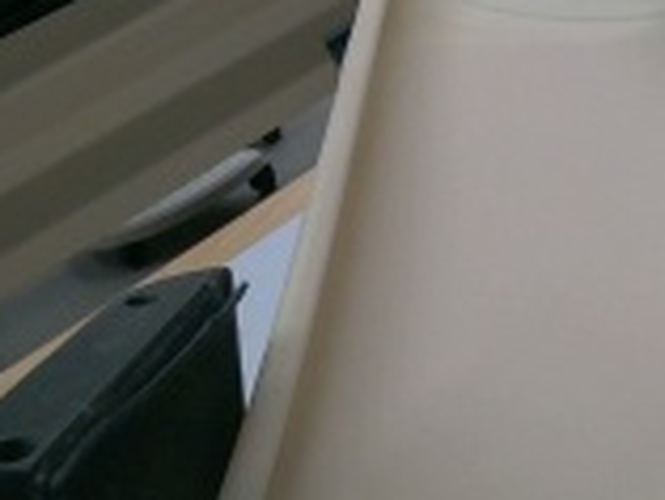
Distance between pixel (311, 302) and pixel (201, 103) please
Answer in cm. Reply in plain English. 145 centimeters
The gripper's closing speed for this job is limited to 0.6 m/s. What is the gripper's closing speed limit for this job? 0.6 m/s
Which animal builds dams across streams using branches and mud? The beaver
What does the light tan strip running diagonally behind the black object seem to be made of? It seems to be made of wood.
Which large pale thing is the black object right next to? The black object is next to a large pale beige surface with a raised rim.
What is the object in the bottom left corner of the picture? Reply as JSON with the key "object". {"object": "dark box-like object with small round holes on top"}
